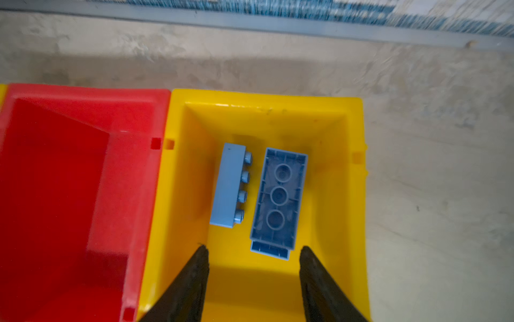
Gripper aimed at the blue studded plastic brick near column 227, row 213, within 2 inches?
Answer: Yep
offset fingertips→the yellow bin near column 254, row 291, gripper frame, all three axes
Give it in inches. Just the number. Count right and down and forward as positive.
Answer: [0.0, 3.2, 1.3]
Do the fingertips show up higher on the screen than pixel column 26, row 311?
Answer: Yep
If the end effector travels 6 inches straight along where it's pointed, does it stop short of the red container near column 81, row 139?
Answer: Nope
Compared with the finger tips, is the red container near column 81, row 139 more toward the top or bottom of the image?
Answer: Top
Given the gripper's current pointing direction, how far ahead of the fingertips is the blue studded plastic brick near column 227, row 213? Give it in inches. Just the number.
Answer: 1.9
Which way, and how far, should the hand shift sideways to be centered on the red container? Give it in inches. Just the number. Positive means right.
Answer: -6.4
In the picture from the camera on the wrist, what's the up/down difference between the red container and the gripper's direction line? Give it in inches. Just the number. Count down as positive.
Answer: -1.1
